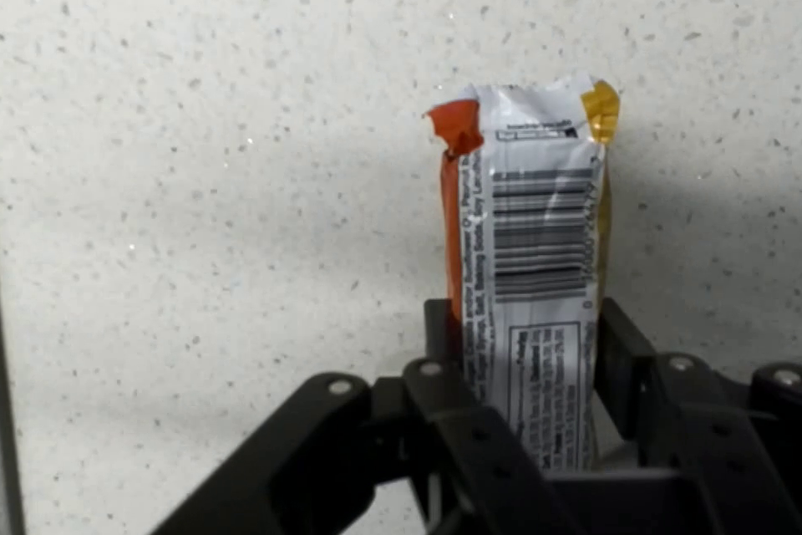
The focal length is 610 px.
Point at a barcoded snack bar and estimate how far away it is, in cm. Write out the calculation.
Position in the image: (525, 134)
Endpoints: (449, 286), (603, 271)
Apparent size = sqrt((603 - 449)^2 + (286 - 271)^2) = 155 px
True size ≈ 3.8 cm
Distance from the camera = focal length * true size / apparent size = 610 * 3.8 / 155 = 15.0 cm
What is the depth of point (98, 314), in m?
0.227
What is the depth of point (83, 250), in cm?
21.9
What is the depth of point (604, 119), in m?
0.139
